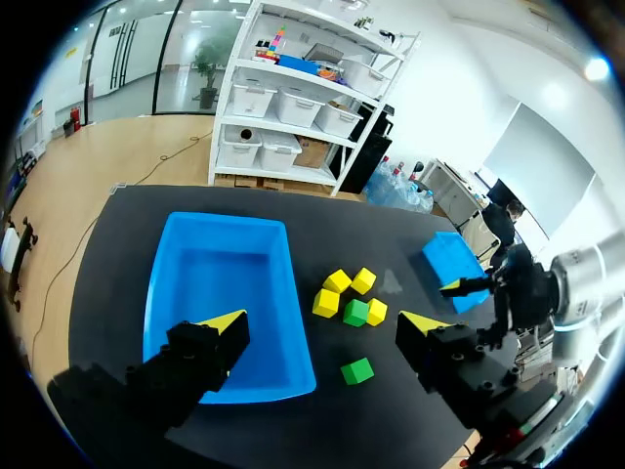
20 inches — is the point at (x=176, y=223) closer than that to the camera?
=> yes
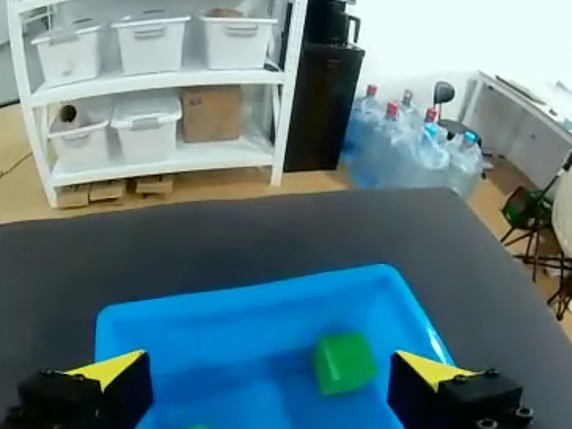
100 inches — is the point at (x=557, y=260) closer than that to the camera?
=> yes
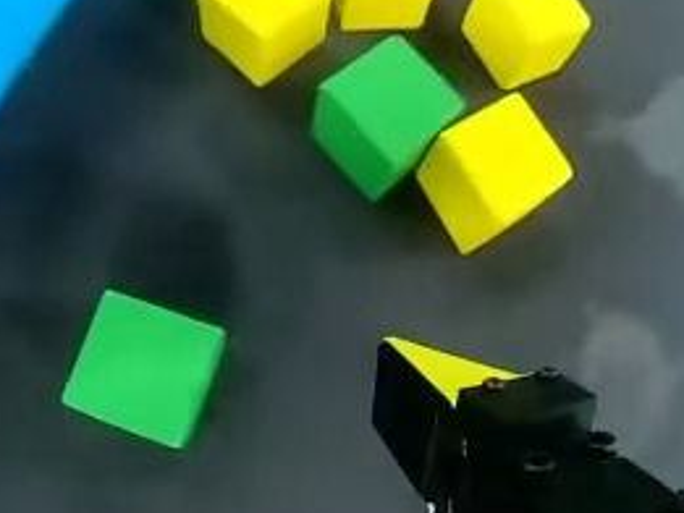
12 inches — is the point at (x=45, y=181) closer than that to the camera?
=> yes
